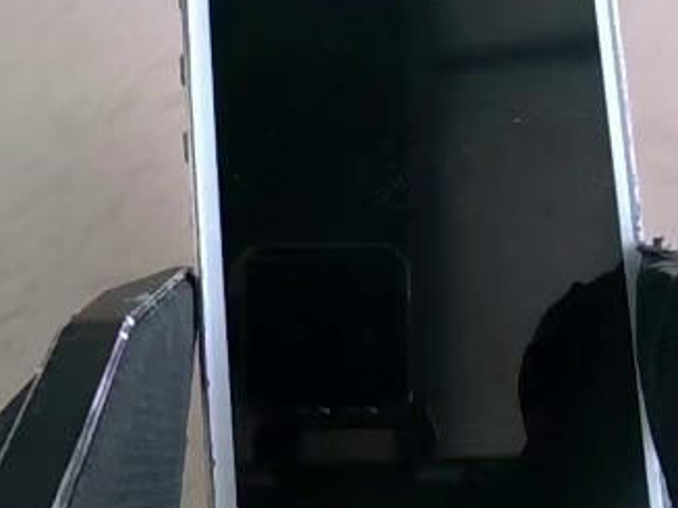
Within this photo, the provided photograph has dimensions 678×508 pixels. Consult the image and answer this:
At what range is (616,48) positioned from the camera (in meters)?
0.110

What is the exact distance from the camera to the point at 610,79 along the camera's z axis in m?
0.109

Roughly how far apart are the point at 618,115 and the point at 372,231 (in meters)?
0.037

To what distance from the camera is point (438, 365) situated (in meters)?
0.101

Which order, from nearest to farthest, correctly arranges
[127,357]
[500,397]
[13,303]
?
[127,357] → [500,397] → [13,303]

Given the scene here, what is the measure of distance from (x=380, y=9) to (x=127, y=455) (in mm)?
67

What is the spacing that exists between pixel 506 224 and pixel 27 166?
12.1 cm

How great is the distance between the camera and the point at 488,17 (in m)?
0.109

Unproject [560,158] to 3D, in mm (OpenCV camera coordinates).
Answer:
(29, -12, 106)

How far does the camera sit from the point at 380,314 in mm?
102

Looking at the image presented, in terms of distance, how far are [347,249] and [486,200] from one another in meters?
0.019

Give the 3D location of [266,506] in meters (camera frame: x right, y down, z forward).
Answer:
(-0.009, 0.030, 0.098)

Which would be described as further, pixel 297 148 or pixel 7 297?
pixel 7 297

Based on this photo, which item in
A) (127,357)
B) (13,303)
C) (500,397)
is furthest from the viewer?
(13,303)

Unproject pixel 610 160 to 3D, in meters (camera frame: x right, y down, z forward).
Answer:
(0.035, -0.012, 0.106)

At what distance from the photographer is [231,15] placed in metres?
0.110

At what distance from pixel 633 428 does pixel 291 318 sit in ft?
0.143

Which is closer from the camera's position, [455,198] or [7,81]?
[455,198]

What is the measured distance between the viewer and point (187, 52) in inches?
4.29

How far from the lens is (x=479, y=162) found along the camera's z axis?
0.106 m

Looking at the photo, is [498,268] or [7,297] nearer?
[498,268]

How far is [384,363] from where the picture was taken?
0.101m
